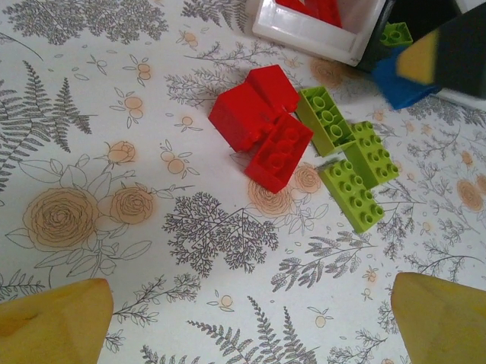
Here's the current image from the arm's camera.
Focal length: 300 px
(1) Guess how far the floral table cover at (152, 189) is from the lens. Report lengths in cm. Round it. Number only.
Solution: 21
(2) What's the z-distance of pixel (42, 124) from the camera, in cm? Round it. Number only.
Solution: 20
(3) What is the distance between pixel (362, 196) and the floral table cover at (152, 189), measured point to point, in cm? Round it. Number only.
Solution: 18
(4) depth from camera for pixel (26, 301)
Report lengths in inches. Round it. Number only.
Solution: 3
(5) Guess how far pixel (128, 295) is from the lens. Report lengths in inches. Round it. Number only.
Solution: 7
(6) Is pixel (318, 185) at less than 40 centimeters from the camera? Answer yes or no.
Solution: Yes
